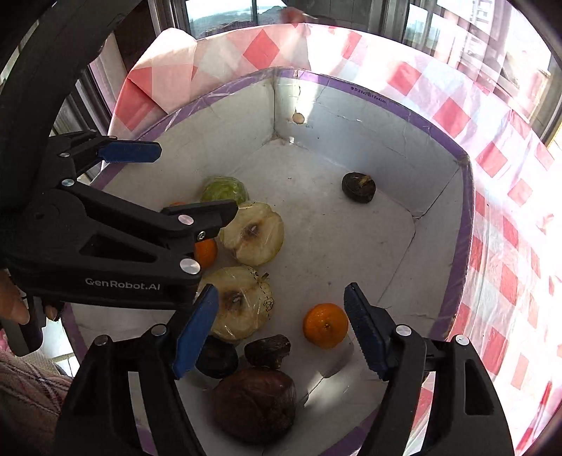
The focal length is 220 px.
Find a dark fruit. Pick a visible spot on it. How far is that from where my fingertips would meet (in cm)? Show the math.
Where the fingertips would meet: at (283, 293), depth: about 12.9 cm
Dark fruit: at (358, 186), depth: about 23.4 cm
Forward = object depth - fingertip depth = 23.4 - 12.9 = 10.5 cm
Right of the fingertips: about 8.6 cm
Down from the fingertips: about -9.1 cm
Distance = sqrt(forward^2 + right^2 + down^2) = sqrt(10.5^2 + 8.6^2 + (-9.1)^2) = 16.3 cm
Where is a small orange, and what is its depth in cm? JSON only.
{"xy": [325, 323], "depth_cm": 15.9}
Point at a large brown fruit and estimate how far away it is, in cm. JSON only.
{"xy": [254, 402], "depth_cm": 10.9}
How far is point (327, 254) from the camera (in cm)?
22.2
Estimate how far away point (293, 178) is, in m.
0.27
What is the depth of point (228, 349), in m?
0.16
